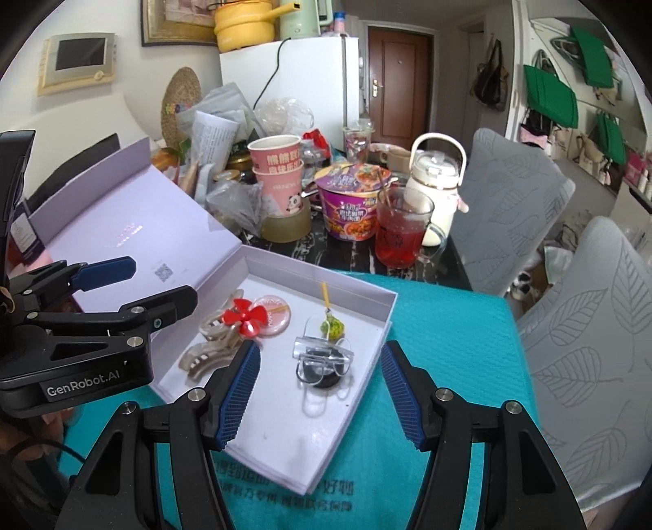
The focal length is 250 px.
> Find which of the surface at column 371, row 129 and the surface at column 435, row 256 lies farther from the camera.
The farther one is the surface at column 371, row 129.
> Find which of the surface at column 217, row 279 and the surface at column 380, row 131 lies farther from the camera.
The farther one is the surface at column 380, row 131.
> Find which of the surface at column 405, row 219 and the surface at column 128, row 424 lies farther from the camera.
The farther one is the surface at column 405, row 219.
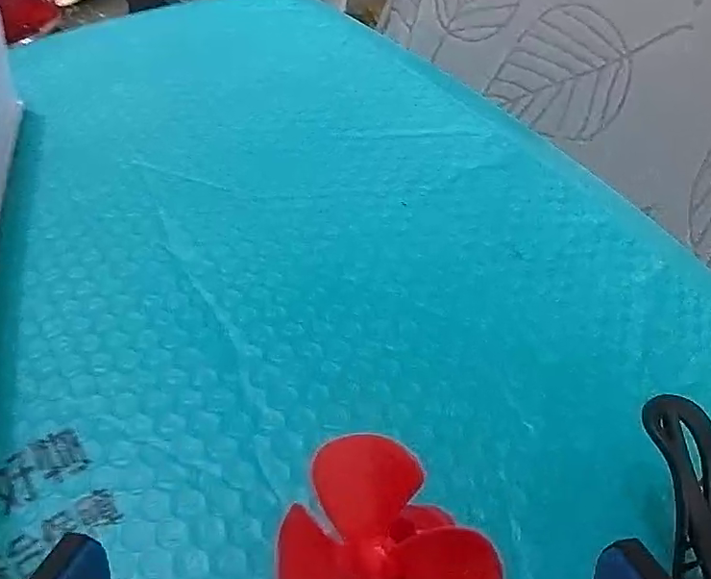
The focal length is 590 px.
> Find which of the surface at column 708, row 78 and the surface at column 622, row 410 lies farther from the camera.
The farther one is the surface at column 708, row 78.
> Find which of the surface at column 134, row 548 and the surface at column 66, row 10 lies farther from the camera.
The farther one is the surface at column 66, row 10.
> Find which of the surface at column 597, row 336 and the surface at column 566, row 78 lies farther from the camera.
The farther one is the surface at column 566, row 78.
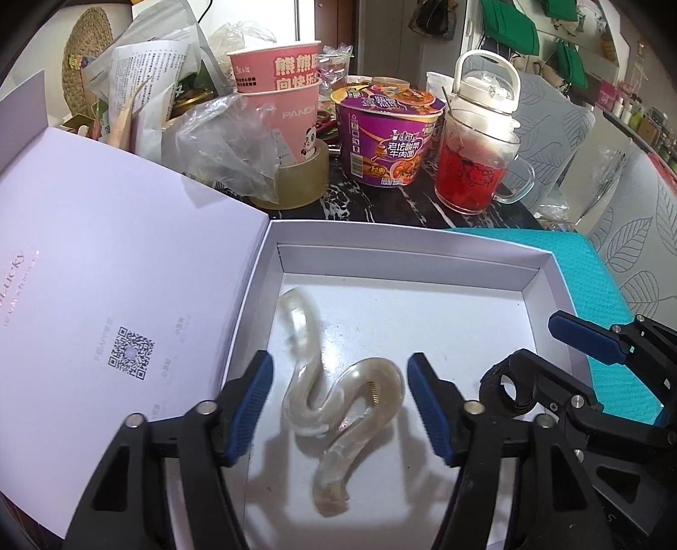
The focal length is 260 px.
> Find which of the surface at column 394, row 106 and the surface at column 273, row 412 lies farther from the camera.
The farther one is the surface at column 394, row 106.
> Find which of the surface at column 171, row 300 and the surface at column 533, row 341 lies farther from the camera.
The farther one is the surface at column 533, row 341.
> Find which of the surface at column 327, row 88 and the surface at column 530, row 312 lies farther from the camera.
The farther one is the surface at column 327, row 88.
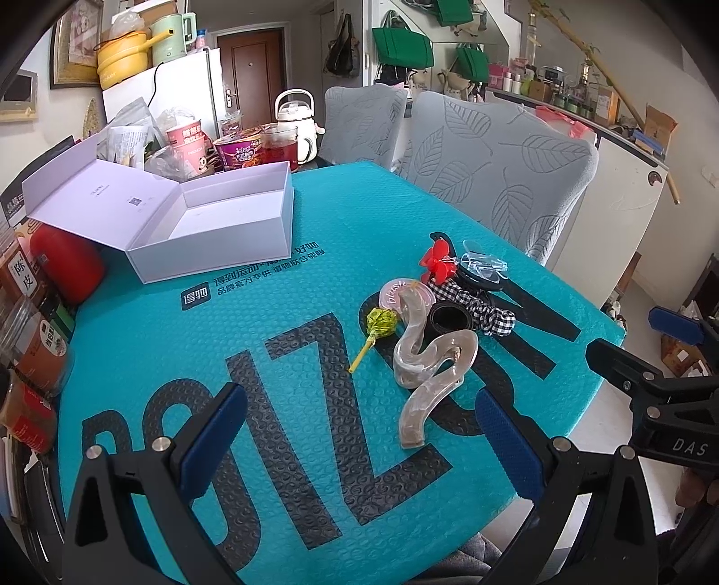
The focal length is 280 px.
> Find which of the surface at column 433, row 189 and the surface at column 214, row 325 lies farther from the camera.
The farther one is the surface at column 433, row 189.
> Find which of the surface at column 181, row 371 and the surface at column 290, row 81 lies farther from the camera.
The farther one is the surface at column 290, row 81.
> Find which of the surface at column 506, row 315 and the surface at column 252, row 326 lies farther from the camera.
The farther one is the surface at column 252, row 326.
